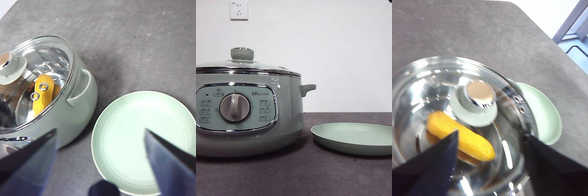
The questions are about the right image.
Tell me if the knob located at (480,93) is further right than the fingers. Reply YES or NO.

NO

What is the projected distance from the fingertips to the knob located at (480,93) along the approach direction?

11.6 centimetres

